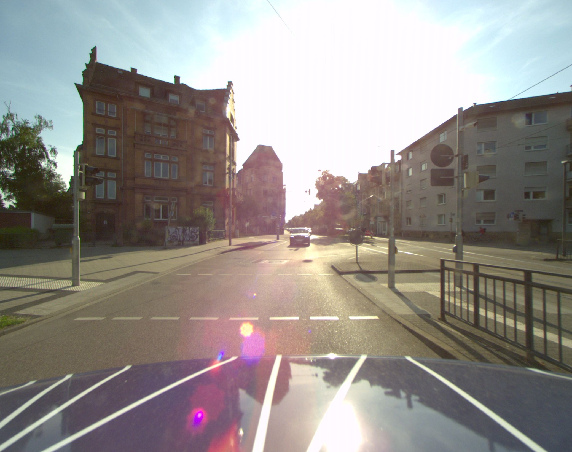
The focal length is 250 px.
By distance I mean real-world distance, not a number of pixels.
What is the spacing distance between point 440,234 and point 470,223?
4285 millimetres

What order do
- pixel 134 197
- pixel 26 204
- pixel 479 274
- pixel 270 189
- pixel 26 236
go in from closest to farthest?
pixel 479 274 < pixel 26 236 < pixel 134 197 < pixel 26 204 < pixel 270 189

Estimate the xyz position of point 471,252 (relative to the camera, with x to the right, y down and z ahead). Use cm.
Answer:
(1269, 186, 1755)

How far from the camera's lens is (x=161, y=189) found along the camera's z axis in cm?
2172

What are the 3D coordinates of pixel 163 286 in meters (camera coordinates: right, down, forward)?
(-3.65, 1.80, 7.32)

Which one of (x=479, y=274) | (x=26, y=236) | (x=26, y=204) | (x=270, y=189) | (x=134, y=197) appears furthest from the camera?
(x=270, y=189)

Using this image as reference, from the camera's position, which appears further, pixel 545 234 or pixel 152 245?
pixel 545 234

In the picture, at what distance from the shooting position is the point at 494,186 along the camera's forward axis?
3107 cm

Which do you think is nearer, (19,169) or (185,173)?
(185,173)

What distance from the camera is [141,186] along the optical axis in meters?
21.0

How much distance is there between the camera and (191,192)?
24150 millimetres

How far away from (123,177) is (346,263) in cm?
2021

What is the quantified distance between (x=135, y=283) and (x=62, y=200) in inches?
1617

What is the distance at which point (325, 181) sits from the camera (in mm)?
47144

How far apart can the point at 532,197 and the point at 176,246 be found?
38825 millimetres

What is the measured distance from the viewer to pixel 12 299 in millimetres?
5554

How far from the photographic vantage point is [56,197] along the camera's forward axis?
3674 cm

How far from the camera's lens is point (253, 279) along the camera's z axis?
8.32m

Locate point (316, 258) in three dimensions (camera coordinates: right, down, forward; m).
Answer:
(1.75, 1.89, 14.81)

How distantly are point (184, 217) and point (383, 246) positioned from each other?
18.2 m

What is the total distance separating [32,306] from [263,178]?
180 feet

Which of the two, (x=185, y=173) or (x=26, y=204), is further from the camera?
(x=26, y=204)

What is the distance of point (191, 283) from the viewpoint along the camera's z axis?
25.3ft
